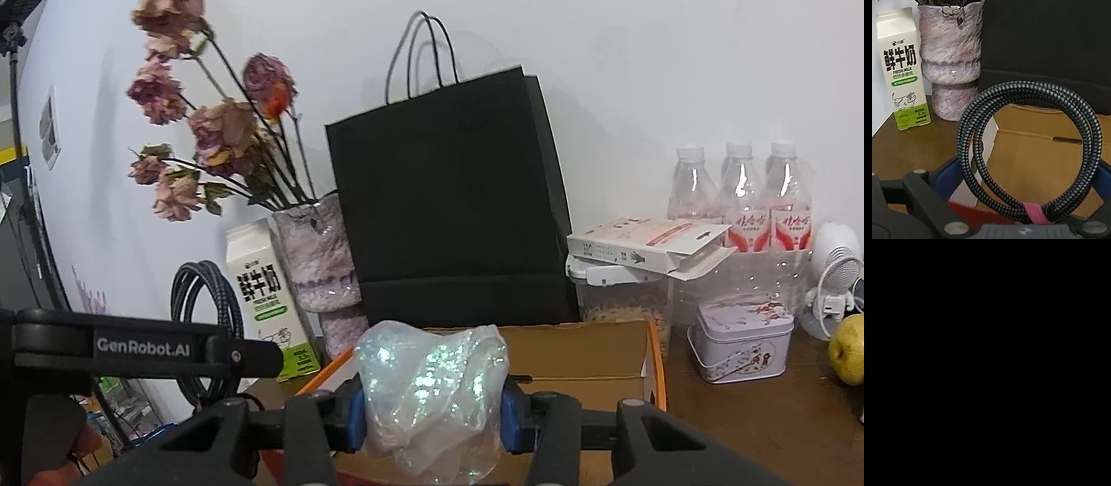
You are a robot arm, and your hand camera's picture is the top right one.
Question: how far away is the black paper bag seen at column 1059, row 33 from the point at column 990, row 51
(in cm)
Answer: 11.9 centimeters

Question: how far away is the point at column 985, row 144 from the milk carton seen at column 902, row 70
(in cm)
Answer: 19.8 centimeters

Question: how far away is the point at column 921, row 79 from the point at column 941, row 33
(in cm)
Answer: 10.1 centimeters

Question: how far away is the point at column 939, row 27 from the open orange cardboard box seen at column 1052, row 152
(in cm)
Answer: 29.3 centimeters

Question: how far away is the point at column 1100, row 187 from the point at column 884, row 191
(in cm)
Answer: 10.6 centimeters

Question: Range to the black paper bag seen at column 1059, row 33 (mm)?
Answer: 339 millimeters

